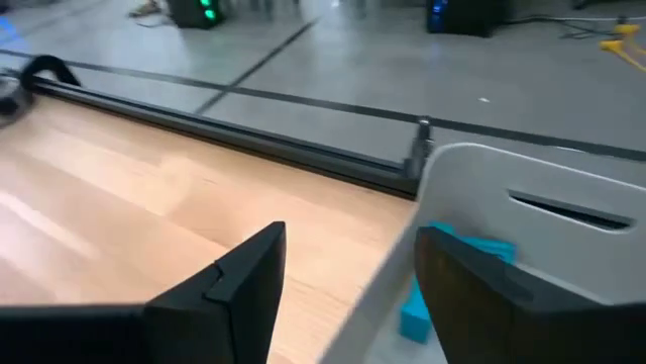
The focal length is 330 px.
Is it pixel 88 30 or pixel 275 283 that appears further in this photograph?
pixel 88 30

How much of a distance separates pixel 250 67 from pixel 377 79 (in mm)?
993

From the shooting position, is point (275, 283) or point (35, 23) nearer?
point (275, 283)

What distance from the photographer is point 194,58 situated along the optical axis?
9.058ft

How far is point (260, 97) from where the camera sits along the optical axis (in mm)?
2138

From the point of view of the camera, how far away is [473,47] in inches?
88.12

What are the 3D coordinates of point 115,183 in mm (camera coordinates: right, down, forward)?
(-214, 4, 340)

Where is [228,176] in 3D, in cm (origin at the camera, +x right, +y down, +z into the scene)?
(-9.1, -0.3, 32.2)

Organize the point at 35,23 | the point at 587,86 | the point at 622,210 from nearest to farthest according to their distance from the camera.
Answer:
the point at 622,210 < the point at 587,86 < the point at 35,23

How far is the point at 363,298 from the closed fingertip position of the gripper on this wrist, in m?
0.066

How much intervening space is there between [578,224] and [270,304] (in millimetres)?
175

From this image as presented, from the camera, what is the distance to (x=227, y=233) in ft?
0.891

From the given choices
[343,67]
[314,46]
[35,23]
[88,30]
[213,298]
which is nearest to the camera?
[213,298]

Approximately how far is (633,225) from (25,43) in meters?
5.166

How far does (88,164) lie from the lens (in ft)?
1.224

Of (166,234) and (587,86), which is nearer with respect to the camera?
(166,234)

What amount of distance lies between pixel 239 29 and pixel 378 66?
158.6 centimetres

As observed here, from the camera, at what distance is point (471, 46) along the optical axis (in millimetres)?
2243

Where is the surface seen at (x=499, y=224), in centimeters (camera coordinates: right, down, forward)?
(11.0, 2.8, 20.2)

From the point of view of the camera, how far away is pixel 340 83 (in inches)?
83.91

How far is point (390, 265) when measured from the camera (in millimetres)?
178

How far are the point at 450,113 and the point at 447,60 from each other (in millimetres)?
616

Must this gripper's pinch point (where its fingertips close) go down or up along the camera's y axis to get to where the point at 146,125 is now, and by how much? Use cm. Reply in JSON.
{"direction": "up", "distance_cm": 8.7}

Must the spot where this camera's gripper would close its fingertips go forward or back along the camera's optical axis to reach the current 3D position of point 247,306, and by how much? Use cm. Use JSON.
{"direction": "back", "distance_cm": 4.1}

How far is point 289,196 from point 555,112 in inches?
72.25

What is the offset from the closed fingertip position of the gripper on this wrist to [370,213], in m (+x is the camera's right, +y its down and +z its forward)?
(0.029, 0.009, 0.155)

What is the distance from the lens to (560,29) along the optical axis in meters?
2.240
